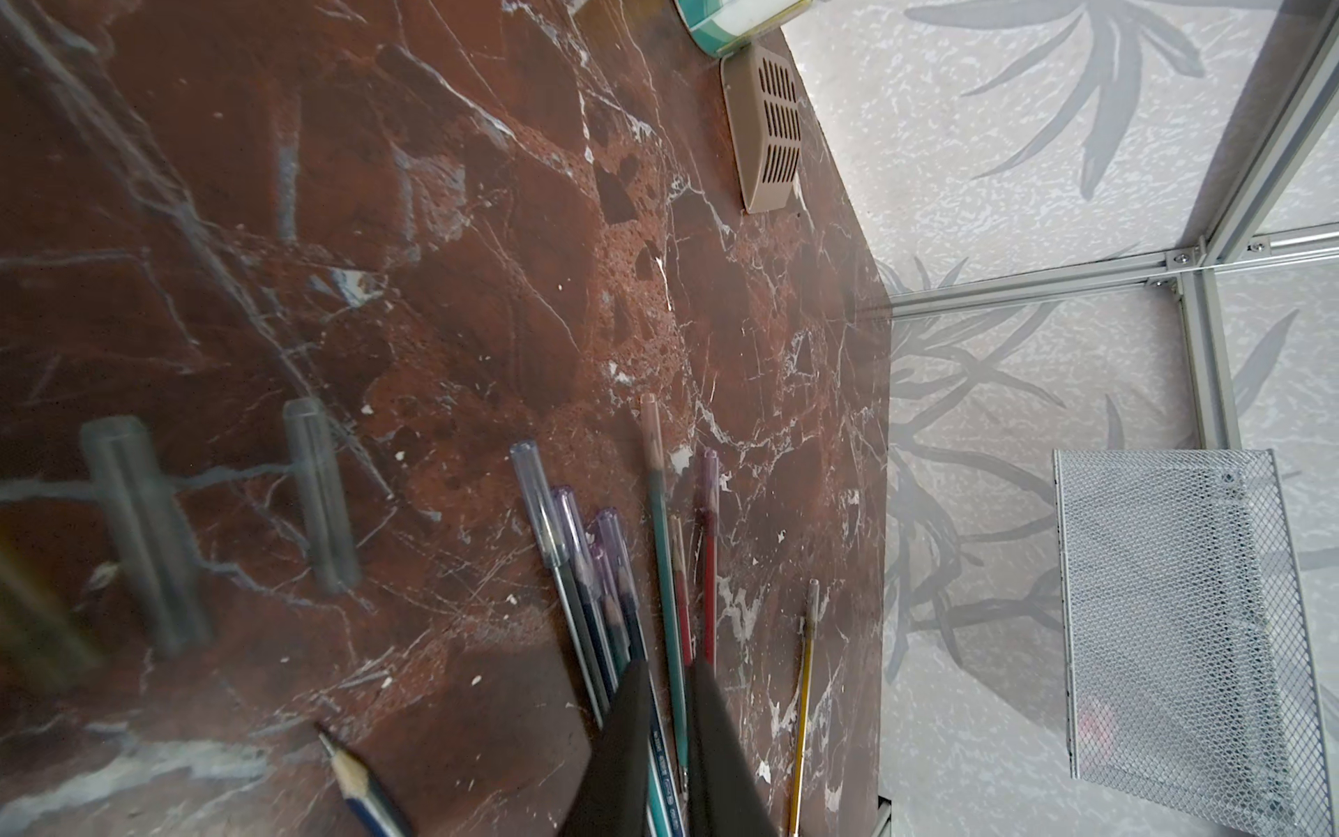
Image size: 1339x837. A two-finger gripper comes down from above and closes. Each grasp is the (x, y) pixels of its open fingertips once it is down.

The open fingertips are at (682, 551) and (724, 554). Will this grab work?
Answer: Yes

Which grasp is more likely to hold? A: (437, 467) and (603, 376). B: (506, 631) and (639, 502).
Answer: B

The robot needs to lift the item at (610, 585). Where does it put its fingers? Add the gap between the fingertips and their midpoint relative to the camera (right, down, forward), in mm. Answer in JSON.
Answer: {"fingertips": [[527, 608], [626, 516]], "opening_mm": 62, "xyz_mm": [-35, 55, 197]}

